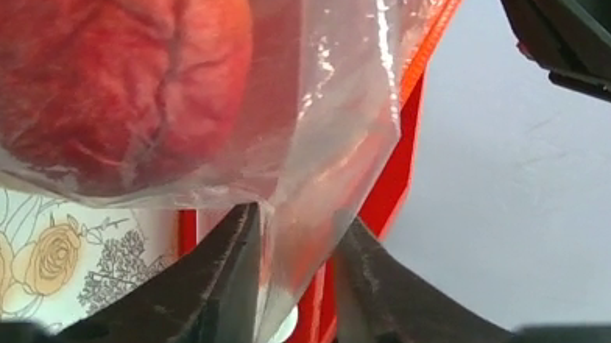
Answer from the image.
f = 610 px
The separation between the fingertips and the red fruit at <78, 33> measures 2.7 in.
